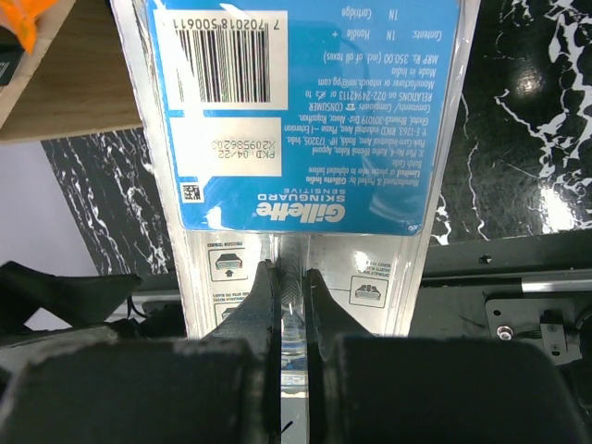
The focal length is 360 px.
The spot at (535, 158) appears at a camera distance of 11.4 inches.
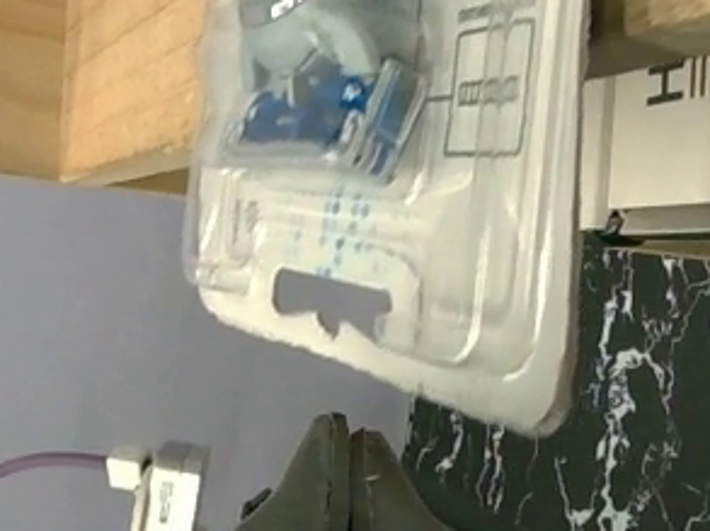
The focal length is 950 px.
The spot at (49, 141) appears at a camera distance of 11.9 inches.
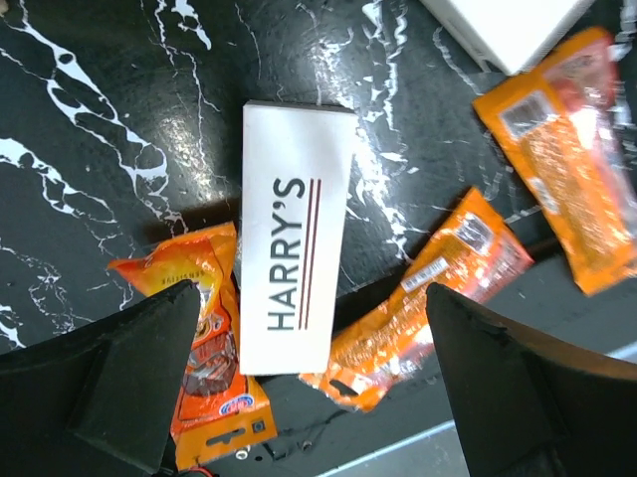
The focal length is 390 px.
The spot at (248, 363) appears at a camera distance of 9.6 inches.
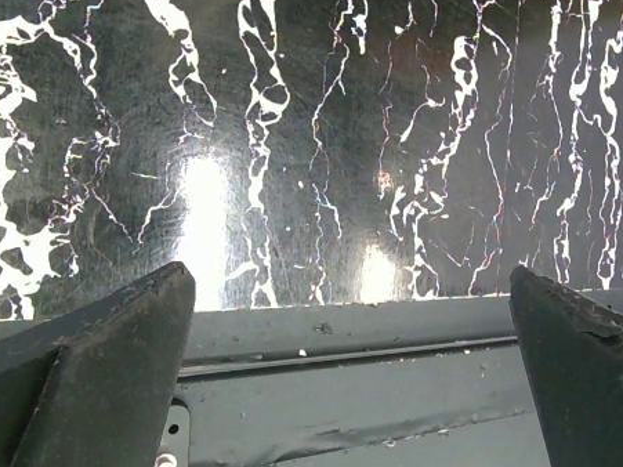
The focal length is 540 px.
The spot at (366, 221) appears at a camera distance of 14.9 inches.
